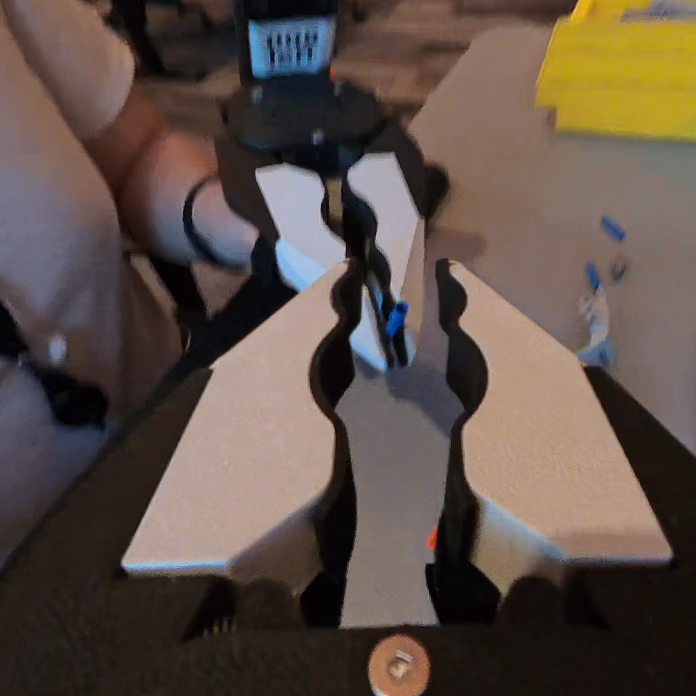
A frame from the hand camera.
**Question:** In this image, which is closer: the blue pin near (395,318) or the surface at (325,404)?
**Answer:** the surface at (325,404)

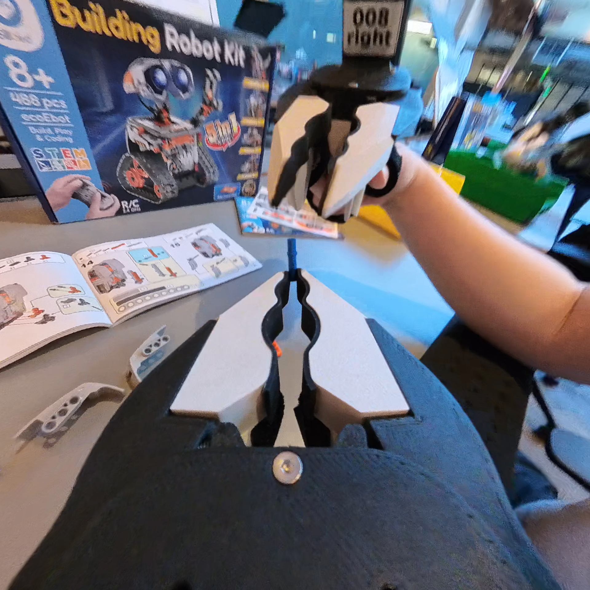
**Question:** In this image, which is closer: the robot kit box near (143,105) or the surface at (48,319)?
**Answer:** the surface at (48,319)

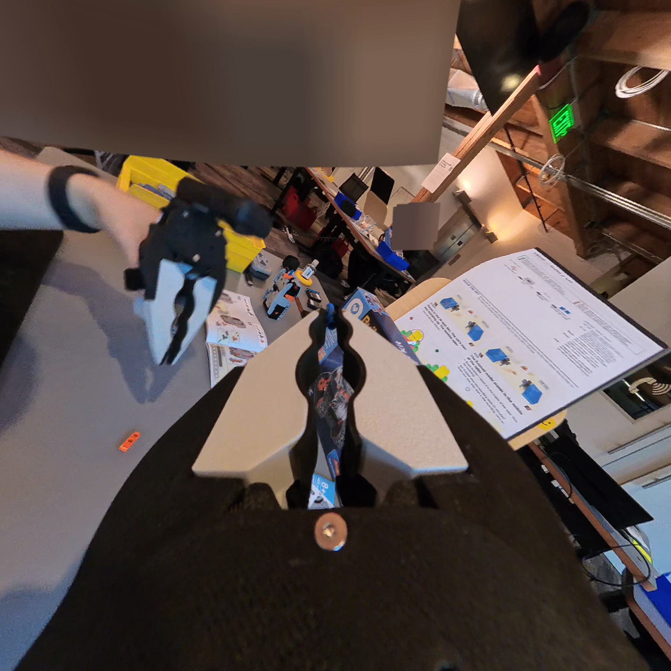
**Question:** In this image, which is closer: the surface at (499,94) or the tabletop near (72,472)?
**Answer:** the tabletop near (72,472)

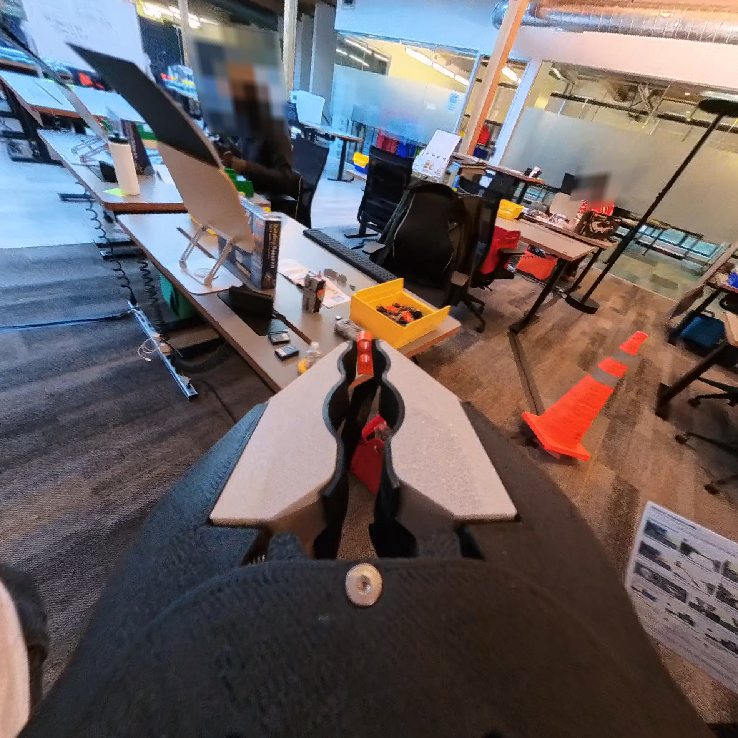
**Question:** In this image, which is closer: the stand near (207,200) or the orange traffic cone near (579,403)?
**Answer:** the stand

